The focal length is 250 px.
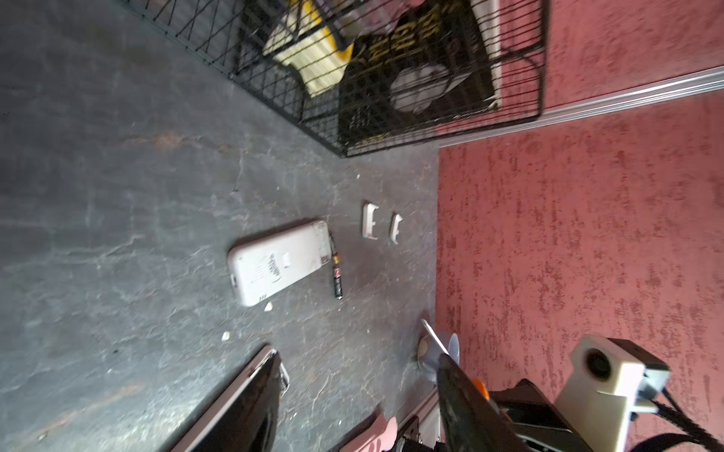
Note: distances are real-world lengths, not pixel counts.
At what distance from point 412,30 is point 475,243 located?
0.61 meters

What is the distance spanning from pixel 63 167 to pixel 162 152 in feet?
0.18

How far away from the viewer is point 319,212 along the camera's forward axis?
1.125 ft

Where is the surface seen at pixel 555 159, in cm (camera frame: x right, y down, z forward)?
(54.9, -17.1, 71.0)

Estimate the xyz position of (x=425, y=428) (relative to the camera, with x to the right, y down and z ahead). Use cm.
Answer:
(16.7, 47.9, 63.7)

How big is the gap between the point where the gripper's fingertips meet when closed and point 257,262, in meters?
0.18

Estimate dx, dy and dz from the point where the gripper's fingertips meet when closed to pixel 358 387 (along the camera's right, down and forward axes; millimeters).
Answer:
(-1, 191, 308)

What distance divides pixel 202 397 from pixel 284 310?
0.323ft

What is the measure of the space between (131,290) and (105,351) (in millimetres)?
36

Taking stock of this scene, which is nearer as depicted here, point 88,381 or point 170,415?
point 88,381

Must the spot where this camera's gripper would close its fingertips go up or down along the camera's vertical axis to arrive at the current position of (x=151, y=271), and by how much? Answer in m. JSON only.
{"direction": "up", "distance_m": 0.019}

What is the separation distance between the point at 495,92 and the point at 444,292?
649mm

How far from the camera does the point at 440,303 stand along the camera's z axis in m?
0.81

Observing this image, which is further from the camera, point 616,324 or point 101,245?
point 616,324

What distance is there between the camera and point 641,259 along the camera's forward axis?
0.59m

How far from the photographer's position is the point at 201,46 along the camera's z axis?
0.22m

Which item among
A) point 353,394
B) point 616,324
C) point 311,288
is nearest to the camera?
point 311,288

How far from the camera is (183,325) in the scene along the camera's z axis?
0.20 metres

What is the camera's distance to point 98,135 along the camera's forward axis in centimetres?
16.6

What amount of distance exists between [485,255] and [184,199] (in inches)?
30.25

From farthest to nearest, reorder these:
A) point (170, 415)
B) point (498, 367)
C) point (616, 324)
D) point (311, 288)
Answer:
1. point (498, 367)
2. point (616, 324)
3. point (311, 288)
4. point (170, 415)

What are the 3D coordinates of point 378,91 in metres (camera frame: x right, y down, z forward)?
(0.026, -0.169, 0.347)

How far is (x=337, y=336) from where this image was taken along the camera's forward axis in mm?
366

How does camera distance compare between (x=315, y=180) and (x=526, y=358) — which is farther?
(x=526, y=358)

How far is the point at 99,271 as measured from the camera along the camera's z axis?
16.4cm

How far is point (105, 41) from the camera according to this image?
0.558 feet

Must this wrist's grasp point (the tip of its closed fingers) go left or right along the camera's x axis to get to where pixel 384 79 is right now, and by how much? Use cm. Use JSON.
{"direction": "right", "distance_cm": 3.5}
